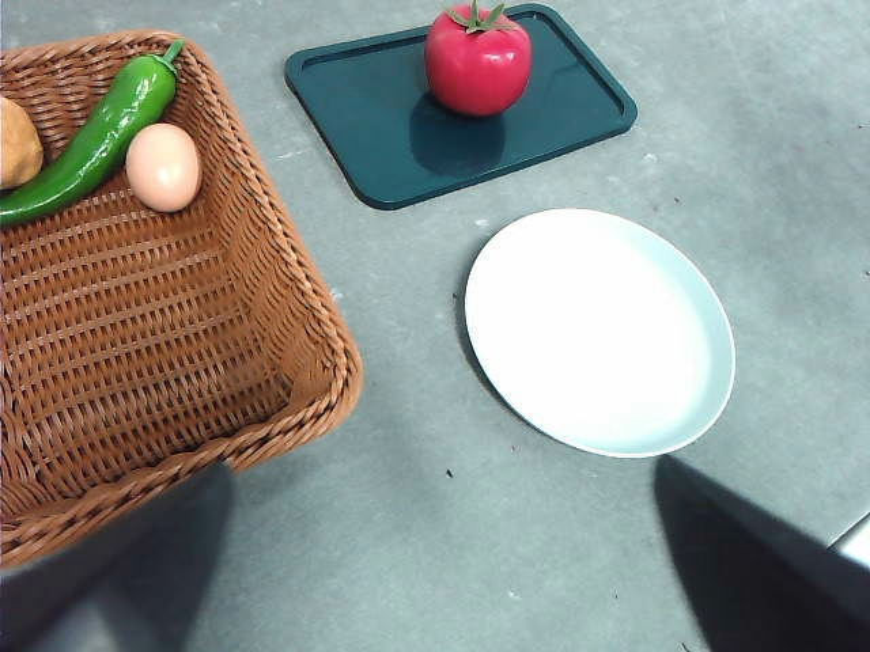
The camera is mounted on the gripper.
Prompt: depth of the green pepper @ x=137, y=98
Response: 37.8 cm, roughly.

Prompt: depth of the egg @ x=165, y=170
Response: 37.0 cm, roughly.

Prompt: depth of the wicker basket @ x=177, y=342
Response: 36.1 cm, roughly.

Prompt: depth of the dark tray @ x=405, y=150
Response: 47.3 cm, roughly.

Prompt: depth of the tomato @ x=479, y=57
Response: 45.3 cm, roughly.

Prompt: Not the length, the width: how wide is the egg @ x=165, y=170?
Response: Roughly 4.1 cm.

